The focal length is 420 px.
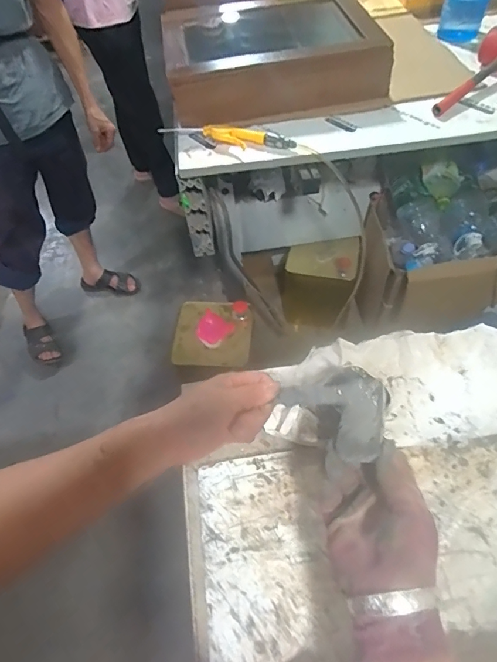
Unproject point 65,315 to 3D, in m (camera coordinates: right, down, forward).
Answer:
(-0.847, -0.072, 1.967)

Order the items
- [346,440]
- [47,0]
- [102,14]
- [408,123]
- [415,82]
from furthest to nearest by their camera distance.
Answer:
[102,14], [415,82], [47,0], [408,123], [346,440]

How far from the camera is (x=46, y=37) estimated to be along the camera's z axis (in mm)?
1197

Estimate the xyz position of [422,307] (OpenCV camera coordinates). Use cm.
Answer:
(55.0, -7.5, 134.1)

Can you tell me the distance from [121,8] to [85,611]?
216.3cm

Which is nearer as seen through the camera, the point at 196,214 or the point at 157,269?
the point at 196,214

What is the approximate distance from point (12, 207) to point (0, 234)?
11.4cm

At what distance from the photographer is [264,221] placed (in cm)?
143.9

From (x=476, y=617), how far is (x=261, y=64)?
996 millimetres

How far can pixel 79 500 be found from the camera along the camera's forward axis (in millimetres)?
339

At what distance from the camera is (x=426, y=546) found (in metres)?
0.287

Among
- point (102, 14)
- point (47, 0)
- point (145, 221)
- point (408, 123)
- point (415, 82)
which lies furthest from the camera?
point (145, 221)

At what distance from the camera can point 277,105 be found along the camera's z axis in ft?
3.187

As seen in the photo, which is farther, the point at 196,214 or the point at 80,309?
the point at 80,309

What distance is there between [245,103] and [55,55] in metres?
0.695

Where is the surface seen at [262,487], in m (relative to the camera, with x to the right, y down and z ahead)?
(0.015, 0.171, 0.465)

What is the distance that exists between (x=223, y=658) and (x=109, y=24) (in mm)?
2145

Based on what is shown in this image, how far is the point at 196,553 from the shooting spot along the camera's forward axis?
1.416ft

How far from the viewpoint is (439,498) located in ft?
1.458

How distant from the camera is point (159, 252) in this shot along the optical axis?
222.3 centimetres

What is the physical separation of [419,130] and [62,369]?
1.573m

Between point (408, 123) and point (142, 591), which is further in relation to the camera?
point (142, 591)

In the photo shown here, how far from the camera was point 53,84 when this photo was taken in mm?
1254
